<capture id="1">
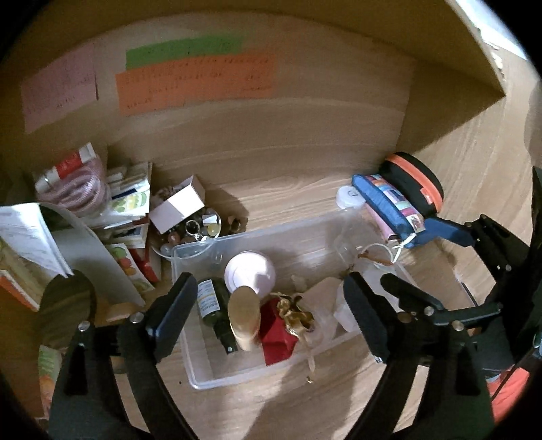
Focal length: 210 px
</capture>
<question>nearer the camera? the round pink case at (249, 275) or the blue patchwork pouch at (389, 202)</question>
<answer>the round pink case</answer>
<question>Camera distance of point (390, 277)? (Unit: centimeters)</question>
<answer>13.2 cm</answer>
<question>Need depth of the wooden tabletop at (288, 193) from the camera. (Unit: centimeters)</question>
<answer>38.2 cm</answer>
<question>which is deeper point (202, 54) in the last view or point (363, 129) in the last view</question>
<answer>point (363, 129) in the last view</answer>
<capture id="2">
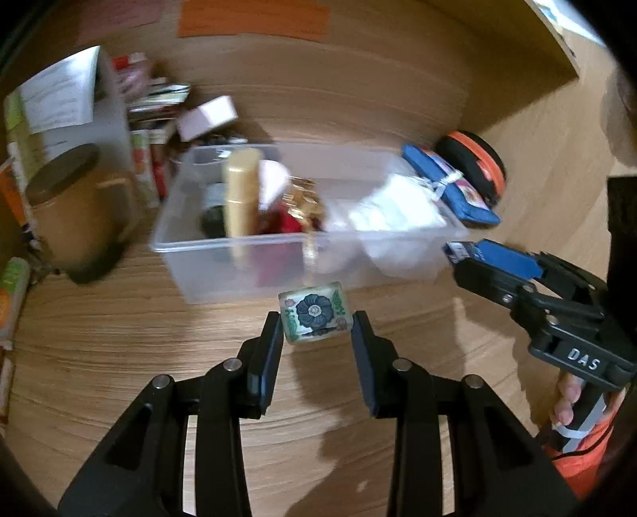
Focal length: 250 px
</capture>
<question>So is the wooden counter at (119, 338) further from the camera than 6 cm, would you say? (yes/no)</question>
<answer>yes</answer>
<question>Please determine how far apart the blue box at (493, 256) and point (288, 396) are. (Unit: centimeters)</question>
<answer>18.2 cm</answer>
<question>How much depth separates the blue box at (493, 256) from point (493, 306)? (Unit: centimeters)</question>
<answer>9.3 cm</answer>
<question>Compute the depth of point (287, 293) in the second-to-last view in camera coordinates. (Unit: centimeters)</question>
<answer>27.1 cm</answer>
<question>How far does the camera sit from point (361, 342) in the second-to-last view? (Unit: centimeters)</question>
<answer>21.7 cm</answer>
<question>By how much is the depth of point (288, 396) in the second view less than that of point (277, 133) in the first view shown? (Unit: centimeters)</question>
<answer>14.7 cm</answer>
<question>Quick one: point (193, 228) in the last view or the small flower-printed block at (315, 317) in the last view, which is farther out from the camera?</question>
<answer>point (193, 228) in the last view</answer>
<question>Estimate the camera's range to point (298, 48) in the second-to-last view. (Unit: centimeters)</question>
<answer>21.3 cm</answer>
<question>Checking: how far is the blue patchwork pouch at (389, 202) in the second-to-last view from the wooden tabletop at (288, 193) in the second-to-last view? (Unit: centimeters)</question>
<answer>19.0 cm</answer>
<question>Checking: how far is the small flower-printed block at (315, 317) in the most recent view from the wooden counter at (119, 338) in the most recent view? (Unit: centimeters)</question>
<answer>16.9 cm</answer>
